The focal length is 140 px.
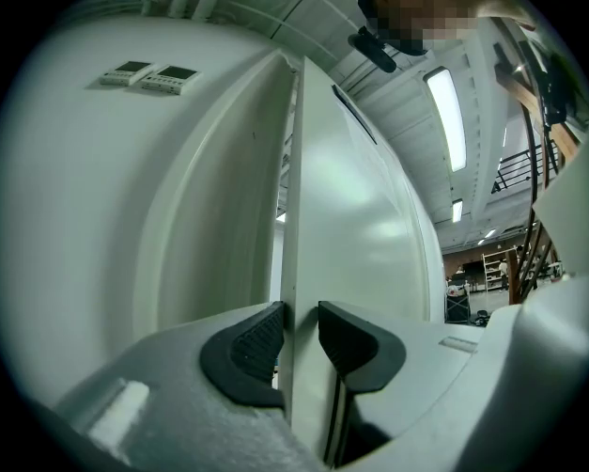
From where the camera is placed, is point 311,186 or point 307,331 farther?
point 311,186

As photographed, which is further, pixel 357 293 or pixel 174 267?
pixel 357 293

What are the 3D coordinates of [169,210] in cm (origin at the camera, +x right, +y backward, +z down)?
(-10.7, -9.7, -2.2)

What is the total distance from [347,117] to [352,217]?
33.7 centimetres

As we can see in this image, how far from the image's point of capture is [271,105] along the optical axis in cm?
19.7

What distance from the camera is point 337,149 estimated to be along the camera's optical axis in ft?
0.644

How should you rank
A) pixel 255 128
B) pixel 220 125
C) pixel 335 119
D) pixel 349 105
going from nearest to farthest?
1. pixel 220 125
2. pixel 255 128
3. pixel 335 119
4. pixel 349 105

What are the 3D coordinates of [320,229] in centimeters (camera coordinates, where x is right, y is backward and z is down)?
(2.6, -13.8, -0.6)

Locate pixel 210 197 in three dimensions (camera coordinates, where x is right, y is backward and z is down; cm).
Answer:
(-8.1, -12.2, -3.6)

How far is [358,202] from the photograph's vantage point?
0.199 meters

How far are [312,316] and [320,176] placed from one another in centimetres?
14.4

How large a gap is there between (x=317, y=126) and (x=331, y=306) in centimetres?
22.5

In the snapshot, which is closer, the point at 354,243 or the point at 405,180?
the point at 354,243

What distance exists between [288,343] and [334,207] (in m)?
0.144

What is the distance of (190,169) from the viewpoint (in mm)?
111

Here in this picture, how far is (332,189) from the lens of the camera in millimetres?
158

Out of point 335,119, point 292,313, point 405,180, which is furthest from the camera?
point 405,180

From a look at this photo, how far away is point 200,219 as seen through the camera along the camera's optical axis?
0.375 feet

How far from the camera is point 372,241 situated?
205mm

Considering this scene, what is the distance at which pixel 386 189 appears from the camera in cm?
34.9

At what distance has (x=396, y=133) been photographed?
103.9 centimetres

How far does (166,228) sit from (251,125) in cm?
17.1
